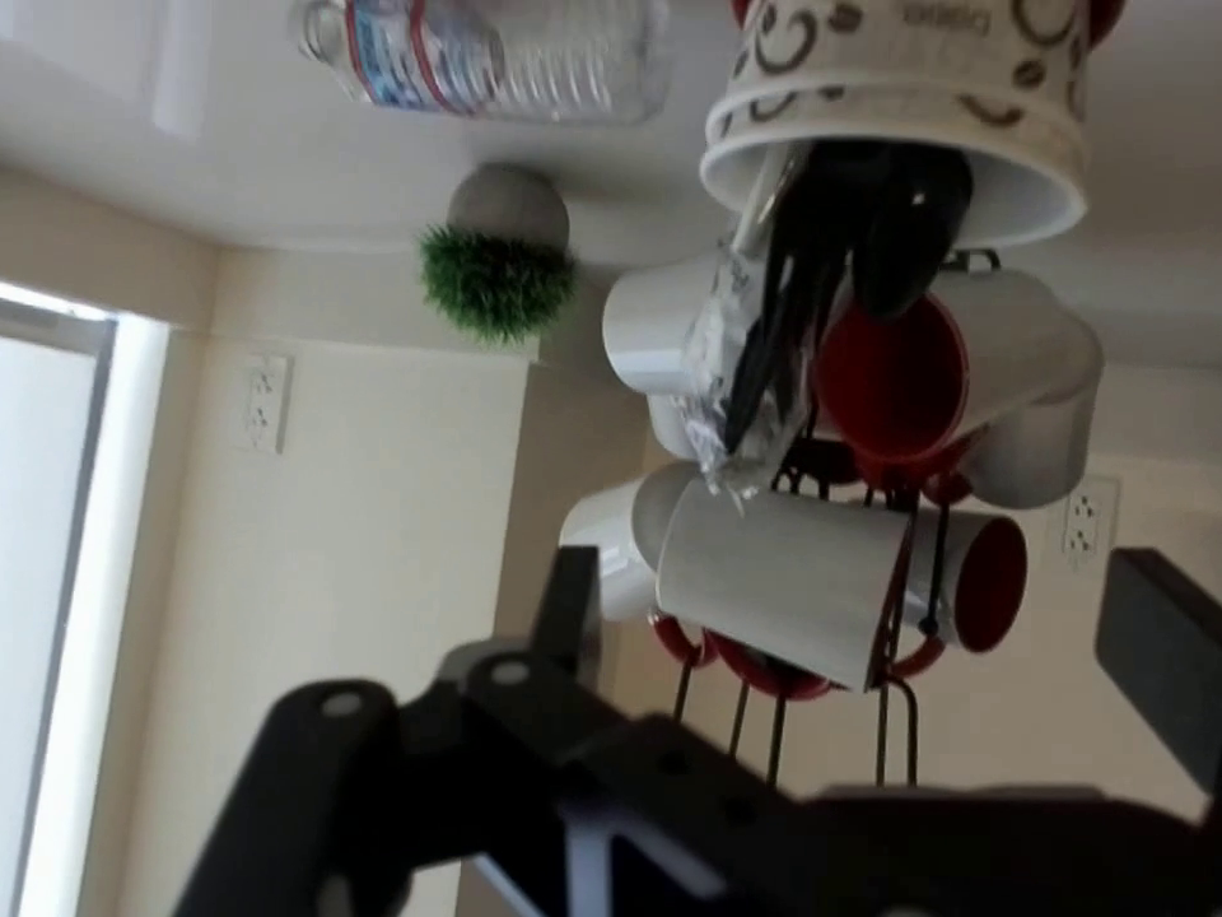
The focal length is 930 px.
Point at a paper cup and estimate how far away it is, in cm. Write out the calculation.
Position in the image: (908, 77)
Edges: (705, 124), (1083, 124)
Apparent size = 1083 - 705 = 378 px
Physical size ≈ 7.8 cm
Distance from the camera = focal length · physical size / apparent size = 930 · 7.8 / 378 = 19.2 cm
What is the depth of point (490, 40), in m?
0.406
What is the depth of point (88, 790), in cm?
107.0
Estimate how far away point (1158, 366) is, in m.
1.011
